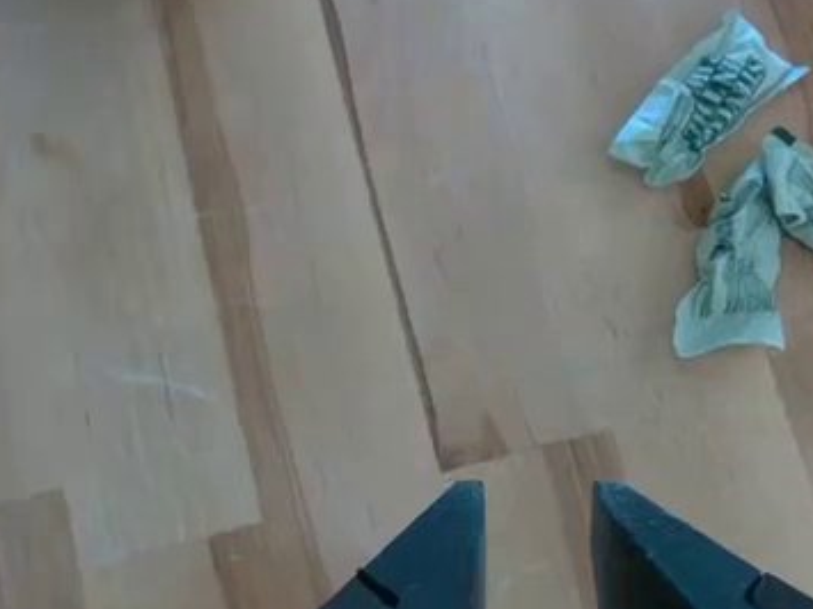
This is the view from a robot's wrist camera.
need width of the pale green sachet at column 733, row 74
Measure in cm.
Maybe 2.2 cm.
